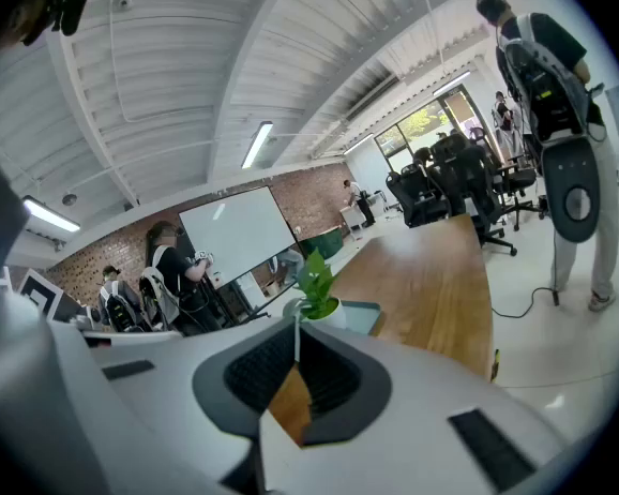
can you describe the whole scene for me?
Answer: it's a wide fisheye view of a bright, open office-like room with a white beamed ceiling and a brick wall. a wooden table runs away from the gripper in the foreground, with black office chairs beyond it. several people are standing around the room, some of them wearing backpack-like gear.
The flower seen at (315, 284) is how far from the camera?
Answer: 0.37 meters
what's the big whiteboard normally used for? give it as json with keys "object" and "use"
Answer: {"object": "whiteboard", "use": "writing and drawing on with dry-erase markers"}
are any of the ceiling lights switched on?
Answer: yes, they're lit
